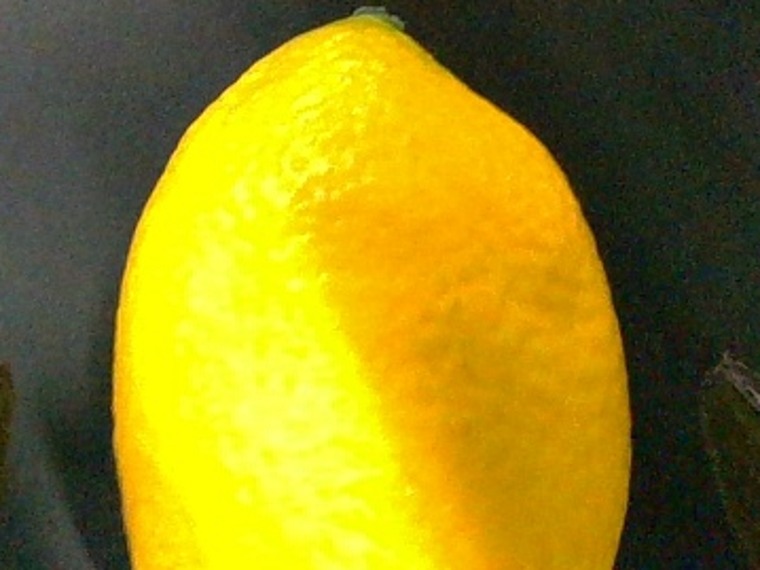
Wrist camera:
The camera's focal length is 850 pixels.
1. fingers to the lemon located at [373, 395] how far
Distance is 2.3 centimeters.
